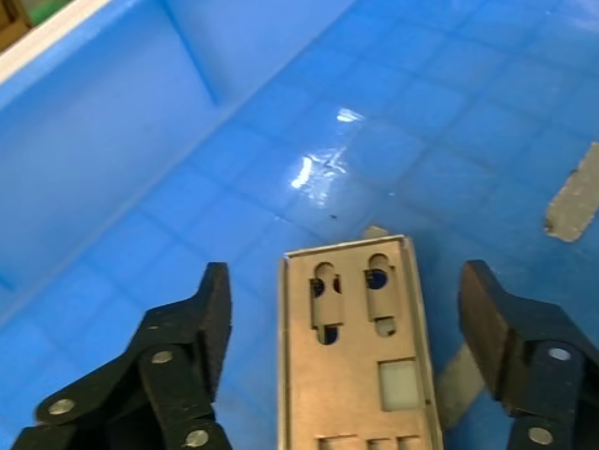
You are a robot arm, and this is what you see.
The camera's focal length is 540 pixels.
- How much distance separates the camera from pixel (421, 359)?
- About 15.4 centimetres.
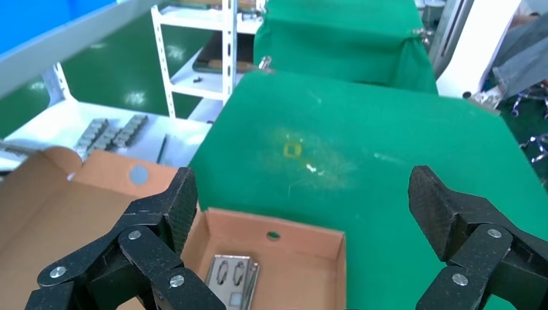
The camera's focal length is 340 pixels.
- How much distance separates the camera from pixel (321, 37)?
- About 119.1 centimetres.
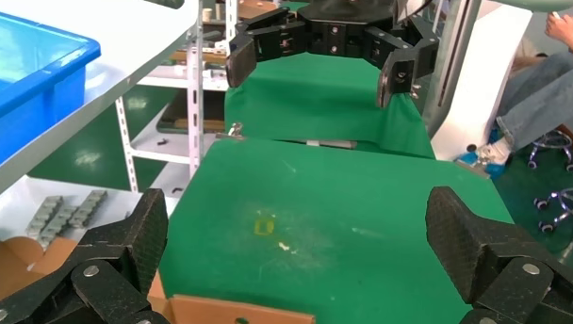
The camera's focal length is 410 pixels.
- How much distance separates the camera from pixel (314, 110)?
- About 137.6 centimetres.
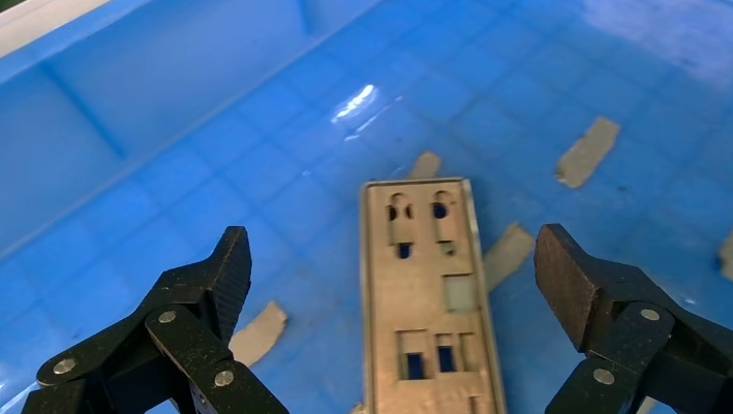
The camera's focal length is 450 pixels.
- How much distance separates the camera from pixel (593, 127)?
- About 21.9 centimetres.
